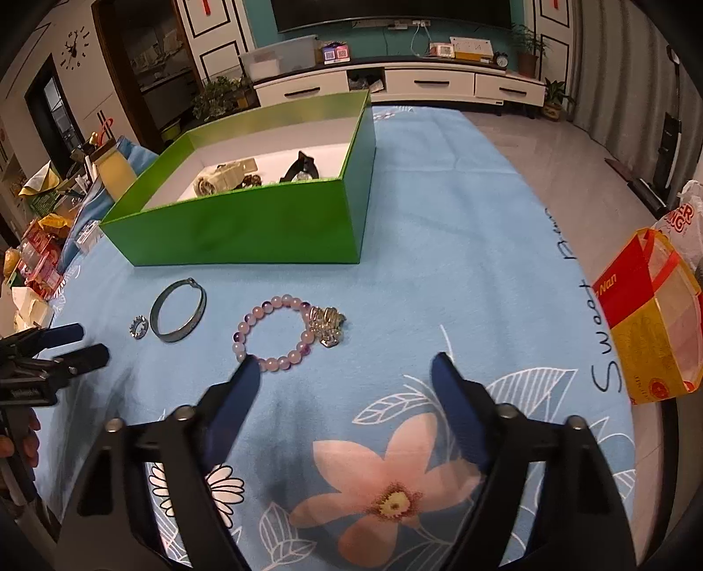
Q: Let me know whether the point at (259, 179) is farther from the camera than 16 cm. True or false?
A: true
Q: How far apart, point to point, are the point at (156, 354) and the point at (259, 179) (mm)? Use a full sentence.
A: The actual distance between the point at (156, 354) and the point at (259, 179) is close to 218 mm.
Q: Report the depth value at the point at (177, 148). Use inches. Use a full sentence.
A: The distance from the camera to the point at (177, 148) is 11.6 in.
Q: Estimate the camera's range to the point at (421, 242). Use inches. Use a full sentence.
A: The camera is separated from the point at (421, 242) by 7.9 in.
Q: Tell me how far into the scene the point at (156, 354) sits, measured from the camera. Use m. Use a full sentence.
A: The point at (156, 354) is at a depth of 0.174 m.
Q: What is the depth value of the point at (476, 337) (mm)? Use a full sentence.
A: Along the camera's viewing axis, the point at (476, 337) is 149 mm out.
